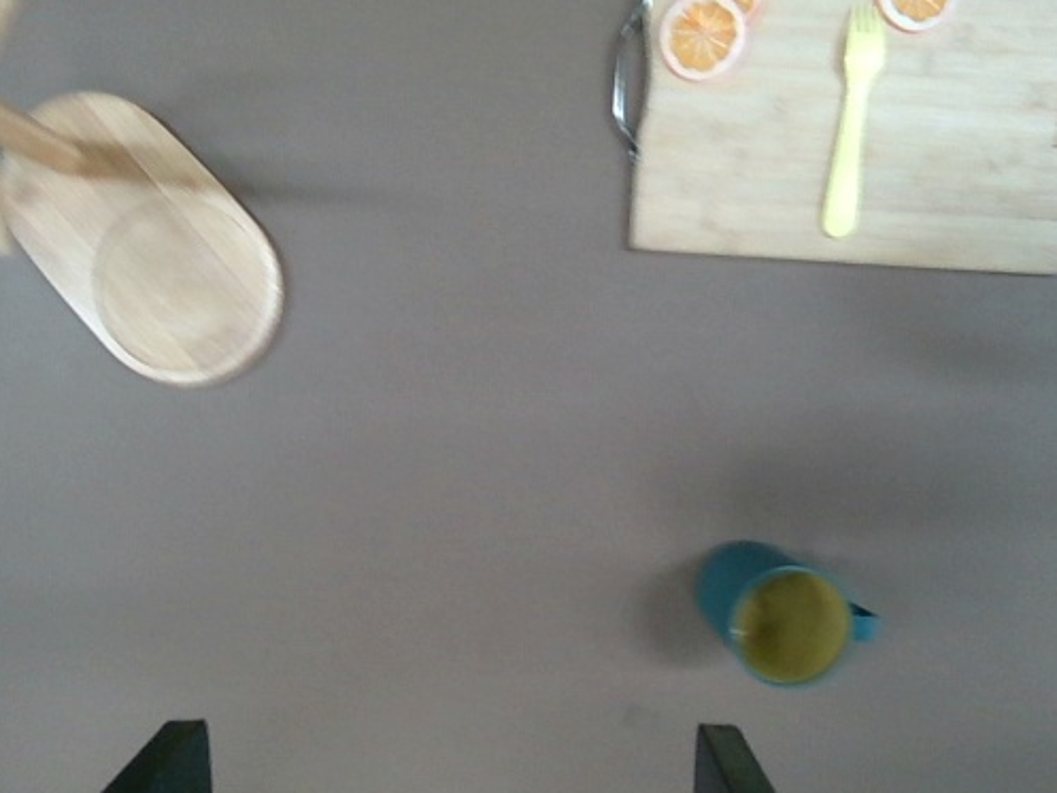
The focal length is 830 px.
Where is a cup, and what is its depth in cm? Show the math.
Pixel: (783, 615)
Endpoints: (711, 554), (836, 664)
Apparent span = sqrt((836 - 711)**2 + (664 - 554)**2) = 167 px
True span ~ 11.5 cm
Depth = focal length * true span / apparent span = 830 * 11.5 / 167 = 57.2 cm
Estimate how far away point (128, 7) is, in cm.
56.5
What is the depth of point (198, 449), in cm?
60.1
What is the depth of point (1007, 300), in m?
0.614
